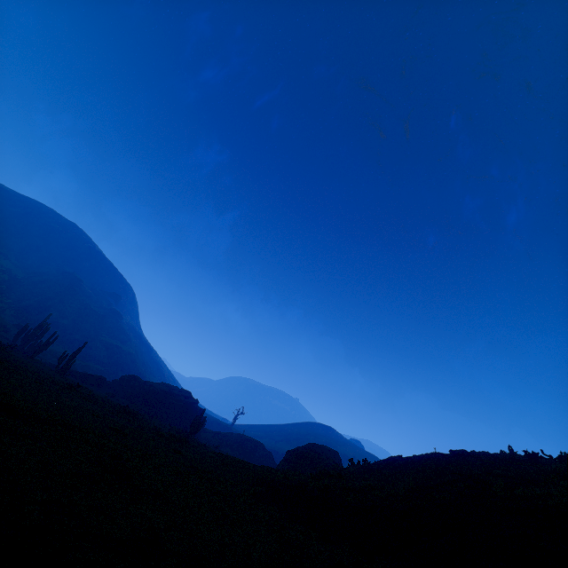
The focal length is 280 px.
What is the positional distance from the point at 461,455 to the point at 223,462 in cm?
1071

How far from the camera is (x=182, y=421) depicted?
40.0m

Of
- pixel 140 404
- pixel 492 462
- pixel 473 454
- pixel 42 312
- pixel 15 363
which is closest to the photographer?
pixel 492 462

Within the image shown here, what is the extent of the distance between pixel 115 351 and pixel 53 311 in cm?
1647

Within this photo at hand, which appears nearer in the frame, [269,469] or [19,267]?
[269,469]

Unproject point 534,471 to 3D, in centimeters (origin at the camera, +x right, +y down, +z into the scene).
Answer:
(903, 676, 1023)

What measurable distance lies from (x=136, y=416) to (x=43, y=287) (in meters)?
72.4

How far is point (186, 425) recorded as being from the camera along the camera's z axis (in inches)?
1532

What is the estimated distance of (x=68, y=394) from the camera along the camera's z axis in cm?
1501

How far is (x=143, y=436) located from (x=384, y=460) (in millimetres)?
11471

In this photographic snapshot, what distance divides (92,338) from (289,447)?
57.2m

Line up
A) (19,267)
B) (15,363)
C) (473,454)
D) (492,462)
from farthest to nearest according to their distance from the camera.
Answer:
1. (19,267)
2. (15,363)
3. (473,454)
4. (492,462)

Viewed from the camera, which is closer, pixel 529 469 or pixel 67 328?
pixel 529 469

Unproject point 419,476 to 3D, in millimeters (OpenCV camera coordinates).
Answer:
(5376, 7632, 11281)

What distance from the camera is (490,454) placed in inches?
512

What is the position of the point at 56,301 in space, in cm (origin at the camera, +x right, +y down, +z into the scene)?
(-5636, 428, 7031)

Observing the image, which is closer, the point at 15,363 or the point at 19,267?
the point at 15,363

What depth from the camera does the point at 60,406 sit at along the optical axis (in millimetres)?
9961

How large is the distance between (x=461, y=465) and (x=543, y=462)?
315 cm

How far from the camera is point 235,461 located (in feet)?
44.1

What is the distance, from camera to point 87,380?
119ft

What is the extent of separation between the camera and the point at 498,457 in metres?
12.3

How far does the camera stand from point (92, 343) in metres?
67.9
